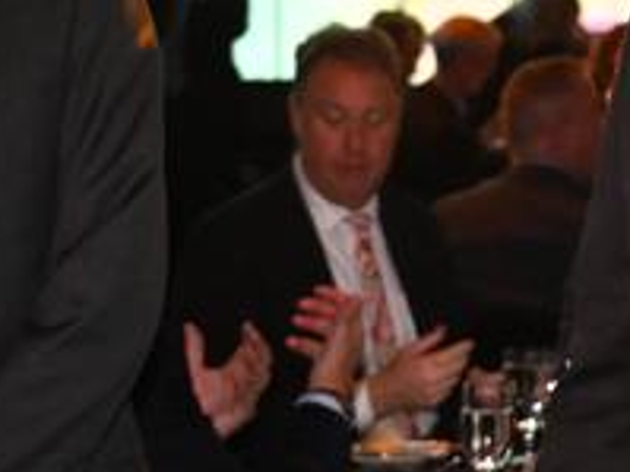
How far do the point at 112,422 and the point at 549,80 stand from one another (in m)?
3.34

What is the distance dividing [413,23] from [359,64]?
418cm

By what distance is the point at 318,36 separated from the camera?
560 centimetres

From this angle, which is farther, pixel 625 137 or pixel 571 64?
pixel 571 64

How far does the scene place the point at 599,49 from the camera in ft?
23.0

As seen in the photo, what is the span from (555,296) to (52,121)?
3209 mm

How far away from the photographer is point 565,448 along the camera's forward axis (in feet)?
8.37

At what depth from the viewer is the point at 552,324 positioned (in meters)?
5.97

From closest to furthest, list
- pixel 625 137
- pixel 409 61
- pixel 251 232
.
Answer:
pixel 625 137
pixel 251 232
pixel 409 61

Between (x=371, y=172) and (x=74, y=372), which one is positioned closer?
(x=74, y=372)

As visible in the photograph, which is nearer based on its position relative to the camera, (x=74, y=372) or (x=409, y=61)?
(x=74, y=372)

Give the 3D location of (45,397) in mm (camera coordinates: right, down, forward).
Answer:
(-267, 161, 2788)

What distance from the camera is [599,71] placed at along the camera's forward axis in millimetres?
6885

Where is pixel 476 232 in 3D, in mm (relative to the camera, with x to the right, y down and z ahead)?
(344, -7, 6032)

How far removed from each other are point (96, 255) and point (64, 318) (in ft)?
0.24

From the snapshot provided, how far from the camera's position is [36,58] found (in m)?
2.87

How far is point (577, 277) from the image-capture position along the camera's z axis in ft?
8.36

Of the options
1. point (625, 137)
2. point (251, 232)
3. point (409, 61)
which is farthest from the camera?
point (409, 61)

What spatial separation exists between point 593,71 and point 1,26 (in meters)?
4.20

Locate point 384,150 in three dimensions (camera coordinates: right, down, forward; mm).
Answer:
(133, -164, 5394)

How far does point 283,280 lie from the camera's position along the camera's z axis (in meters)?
5.15

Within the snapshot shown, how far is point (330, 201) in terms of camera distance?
17.7 ft

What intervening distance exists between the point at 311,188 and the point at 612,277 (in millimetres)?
2866
